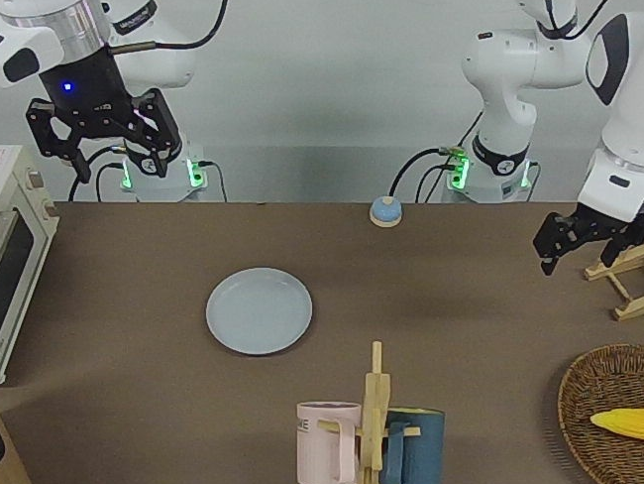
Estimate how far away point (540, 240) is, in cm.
81.2
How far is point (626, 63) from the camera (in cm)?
64.9
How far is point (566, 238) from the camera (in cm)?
80.7
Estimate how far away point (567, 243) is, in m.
0.801
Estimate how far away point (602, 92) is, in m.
0.683
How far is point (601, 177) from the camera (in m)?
0.680
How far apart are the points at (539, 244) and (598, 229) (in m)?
0.075
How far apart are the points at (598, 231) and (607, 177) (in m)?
0.115
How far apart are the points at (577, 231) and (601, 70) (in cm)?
19.6
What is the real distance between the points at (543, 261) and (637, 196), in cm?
18.5
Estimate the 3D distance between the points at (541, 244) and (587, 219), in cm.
6.7
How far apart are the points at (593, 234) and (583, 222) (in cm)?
2.5
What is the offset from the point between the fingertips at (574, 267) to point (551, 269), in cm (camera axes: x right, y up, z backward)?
-4.2, -0.5, 2.8
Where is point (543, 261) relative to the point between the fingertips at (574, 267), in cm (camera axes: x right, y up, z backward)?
-5.3, 0.6, 2.8
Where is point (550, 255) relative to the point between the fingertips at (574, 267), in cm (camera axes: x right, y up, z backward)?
-5.1, 1.2, 4.9
